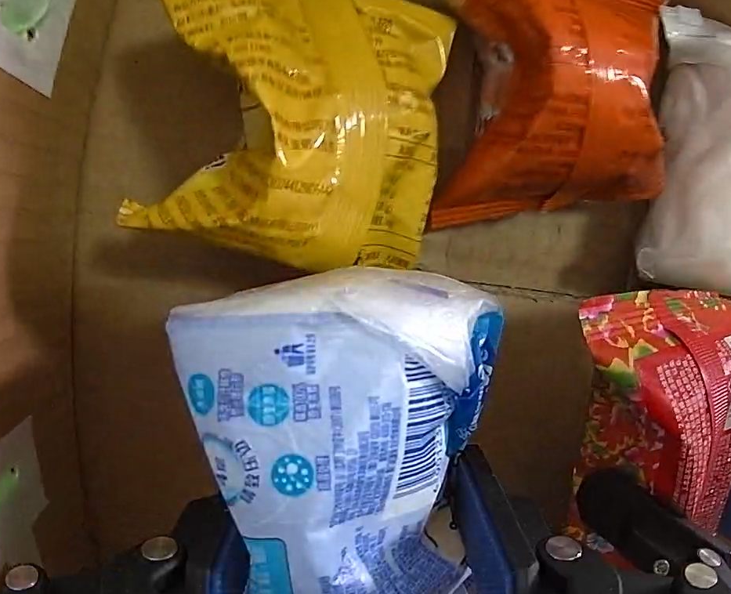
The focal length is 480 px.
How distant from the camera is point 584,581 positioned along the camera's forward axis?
6.1 centimetres

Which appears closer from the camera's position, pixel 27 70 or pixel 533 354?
pixel 27 70

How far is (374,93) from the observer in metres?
0.099

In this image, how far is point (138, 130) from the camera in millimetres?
127

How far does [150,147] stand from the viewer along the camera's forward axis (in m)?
0.128

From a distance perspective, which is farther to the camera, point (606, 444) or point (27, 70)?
point (606, 444)

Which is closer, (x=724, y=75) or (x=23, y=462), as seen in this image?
(x=23, y=462)

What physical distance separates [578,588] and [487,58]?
138mm

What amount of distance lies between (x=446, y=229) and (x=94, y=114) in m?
0.116

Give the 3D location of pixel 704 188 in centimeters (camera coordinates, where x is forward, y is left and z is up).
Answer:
(12.8, -11.2, 3.8)

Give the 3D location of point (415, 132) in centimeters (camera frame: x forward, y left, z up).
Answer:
(10.7, -1.2, 3.8)

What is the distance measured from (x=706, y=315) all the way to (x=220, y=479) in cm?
12.6

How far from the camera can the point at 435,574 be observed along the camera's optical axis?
8.8cm

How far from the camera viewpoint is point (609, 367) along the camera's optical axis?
0.099m

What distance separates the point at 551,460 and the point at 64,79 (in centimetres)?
20.8

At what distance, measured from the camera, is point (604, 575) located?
0.206 ft

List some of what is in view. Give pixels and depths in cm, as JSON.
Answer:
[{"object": "yellow packet", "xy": [306, 112], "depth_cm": 9.0}, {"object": "orange packet", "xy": [557, 88], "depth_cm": 10.3}]

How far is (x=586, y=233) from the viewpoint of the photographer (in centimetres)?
16.5
